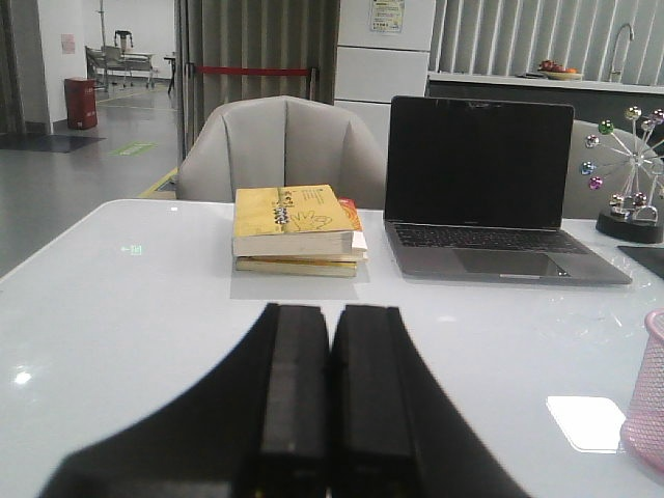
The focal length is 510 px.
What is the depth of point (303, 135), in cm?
118.9
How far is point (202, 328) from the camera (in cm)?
51.0
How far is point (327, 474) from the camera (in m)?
0.07
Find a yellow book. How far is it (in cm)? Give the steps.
Location: (296, 220)
Edges: (234, 221), (349, 219)
Span in the image = √((349 − 234)² + (221 − 219)²) = 115 px
Physical span ≈ 14.3 cm
Distance from the camera = focal length × physical span ÷ span in the image = 510 × 14.3 ÷ 115 = 63.4 cm
